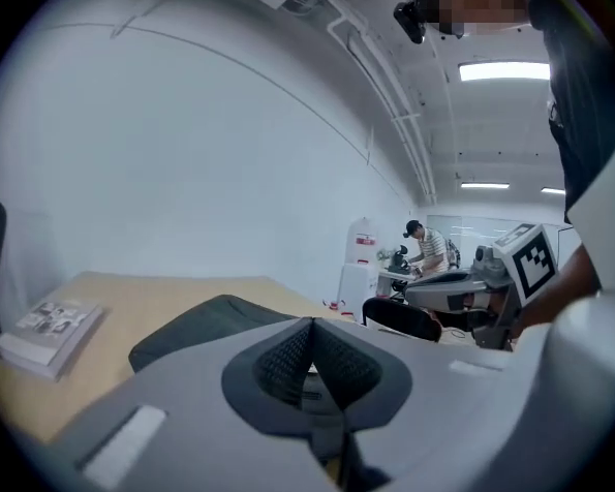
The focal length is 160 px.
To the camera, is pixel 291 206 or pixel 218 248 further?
pixel 291 206

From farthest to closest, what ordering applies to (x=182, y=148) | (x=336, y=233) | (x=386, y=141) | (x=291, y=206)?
1. (x=386, y=141)
2. (x=336, y=233)
3. (x=291, y=206)
4. (x=182, y=148)

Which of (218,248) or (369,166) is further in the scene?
(369,166)

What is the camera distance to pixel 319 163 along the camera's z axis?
114.2cm

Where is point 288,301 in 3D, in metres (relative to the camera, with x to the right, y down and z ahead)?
(-0.078, 0.231, 0.626)

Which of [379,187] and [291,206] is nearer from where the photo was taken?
[291,206]

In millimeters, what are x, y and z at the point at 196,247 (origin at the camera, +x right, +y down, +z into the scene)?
(-548, 8, 680)

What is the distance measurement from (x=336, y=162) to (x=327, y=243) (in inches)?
28.56

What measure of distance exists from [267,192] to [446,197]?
4.78m

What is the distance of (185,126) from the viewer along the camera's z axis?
52.2 cm

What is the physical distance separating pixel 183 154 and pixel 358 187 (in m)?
1.51

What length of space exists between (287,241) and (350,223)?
764mm

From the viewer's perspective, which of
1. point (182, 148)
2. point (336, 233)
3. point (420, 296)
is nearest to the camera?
point (420, 296)

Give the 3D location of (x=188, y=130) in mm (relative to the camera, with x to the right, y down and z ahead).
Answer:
(-576, -556, 538)

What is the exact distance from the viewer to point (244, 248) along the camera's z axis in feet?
2.80

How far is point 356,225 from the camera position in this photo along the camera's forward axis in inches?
57.60

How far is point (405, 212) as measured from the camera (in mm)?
2848

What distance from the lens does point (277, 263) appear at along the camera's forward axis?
101.6 cm

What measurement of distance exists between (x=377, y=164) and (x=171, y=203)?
2.18 metres

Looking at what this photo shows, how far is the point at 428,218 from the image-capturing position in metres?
3.66

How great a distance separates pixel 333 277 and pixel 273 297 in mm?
887

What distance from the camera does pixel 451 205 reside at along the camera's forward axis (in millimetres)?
3215

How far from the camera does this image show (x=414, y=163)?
7.070ft
